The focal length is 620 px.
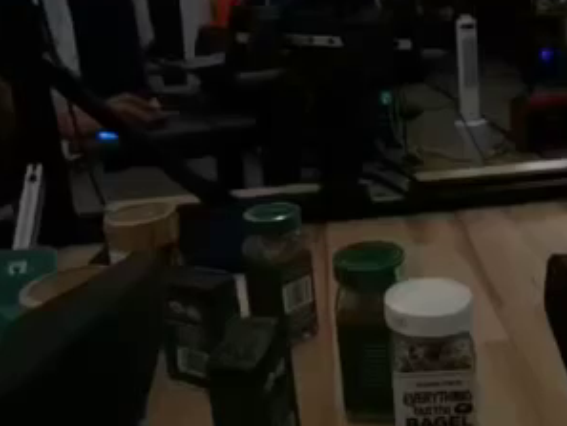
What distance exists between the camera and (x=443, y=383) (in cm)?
31.4

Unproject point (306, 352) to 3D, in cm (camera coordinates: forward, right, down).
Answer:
(48.9, 1.8, 10.7)

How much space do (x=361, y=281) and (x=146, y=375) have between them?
273 millimetres

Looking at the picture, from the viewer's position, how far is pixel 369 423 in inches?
15.67

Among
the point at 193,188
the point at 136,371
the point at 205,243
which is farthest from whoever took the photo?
the point at 193,188

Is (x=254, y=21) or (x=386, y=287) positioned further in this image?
(x=254, y=21)

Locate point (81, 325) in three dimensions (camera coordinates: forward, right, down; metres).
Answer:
(0.079, -0.025, 0.014)

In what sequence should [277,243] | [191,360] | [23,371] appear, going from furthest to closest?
1. [277,243]
2. [191,360]
3. [23,371]

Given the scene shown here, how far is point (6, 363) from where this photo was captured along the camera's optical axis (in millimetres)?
69

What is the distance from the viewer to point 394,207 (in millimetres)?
769

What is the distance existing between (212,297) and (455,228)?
368 millimetres

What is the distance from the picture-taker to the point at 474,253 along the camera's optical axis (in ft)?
2.069

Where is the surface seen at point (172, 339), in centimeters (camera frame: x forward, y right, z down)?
(46.0, -7.9, 9.0)

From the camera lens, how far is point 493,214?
72.6cm

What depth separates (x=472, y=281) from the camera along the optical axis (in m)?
0.571

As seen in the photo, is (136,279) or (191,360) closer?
(136,279)

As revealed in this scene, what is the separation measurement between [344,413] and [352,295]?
0.299 ft

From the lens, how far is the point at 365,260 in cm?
37.3

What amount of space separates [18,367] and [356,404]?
35.1 cm

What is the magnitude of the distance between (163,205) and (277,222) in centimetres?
10.3

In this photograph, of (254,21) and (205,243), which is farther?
(205,243)

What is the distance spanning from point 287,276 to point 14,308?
0.869ft

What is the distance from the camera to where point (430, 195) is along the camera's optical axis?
778 mm
